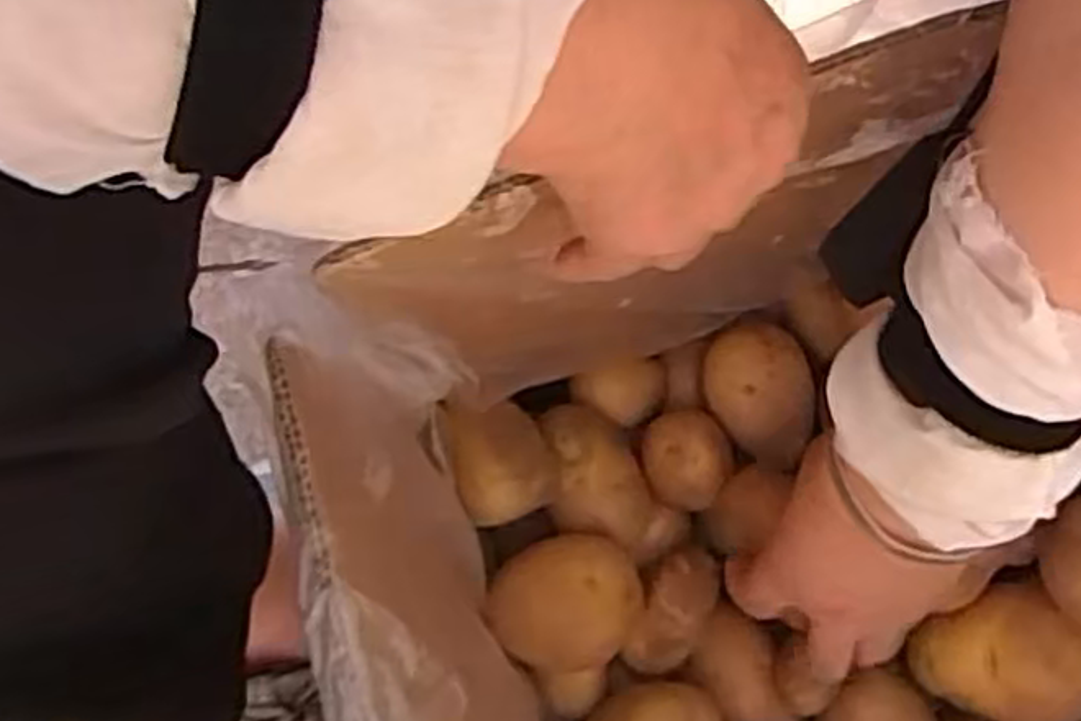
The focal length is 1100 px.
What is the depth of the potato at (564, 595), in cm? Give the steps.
Edges: (485, 603), (643, 603)
True span ≈ 7.2 cm
Span in the image = 643 − 485 = 158 px
Depth = focal length × true span ÷ span in the image = 1100 × 7.2 ÷ 158 = 50.1 cm
